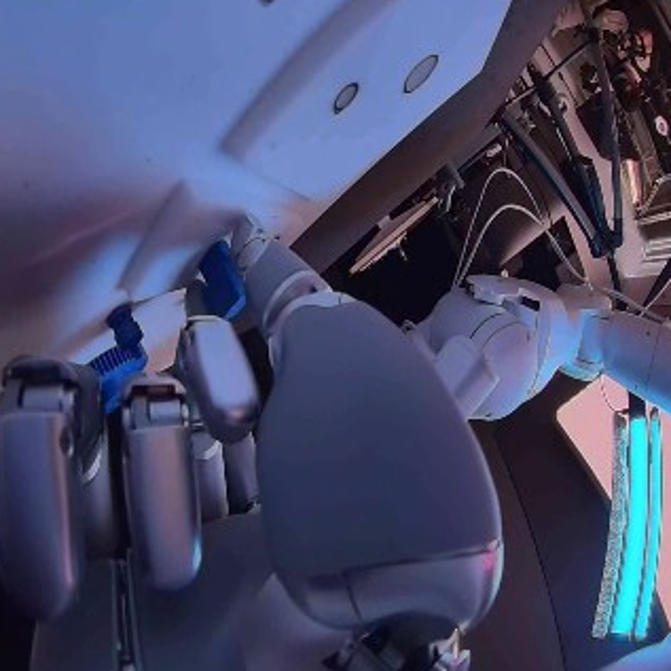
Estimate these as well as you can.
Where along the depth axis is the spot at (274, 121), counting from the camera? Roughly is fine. Approximately 8 cm.
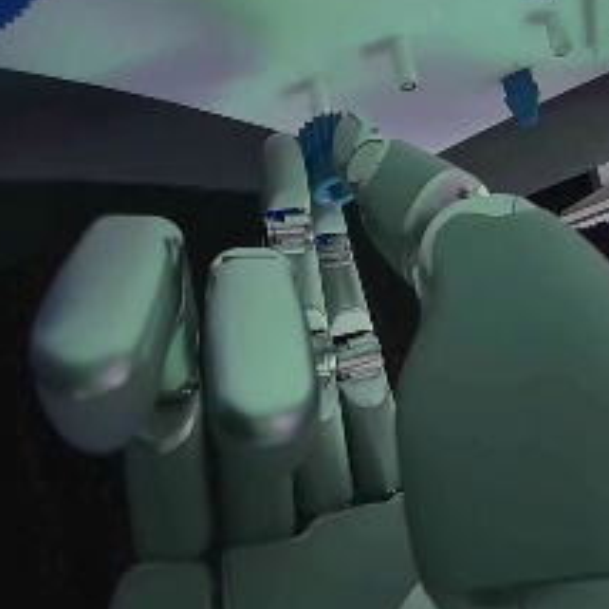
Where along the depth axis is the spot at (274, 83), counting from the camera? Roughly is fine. Approximately 17 cm.
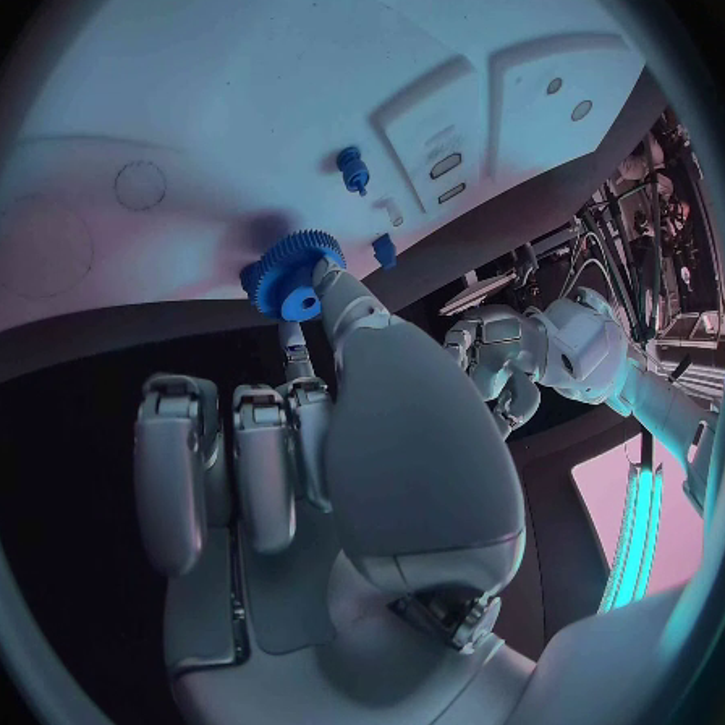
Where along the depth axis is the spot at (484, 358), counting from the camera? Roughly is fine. Approximately 22 cm.
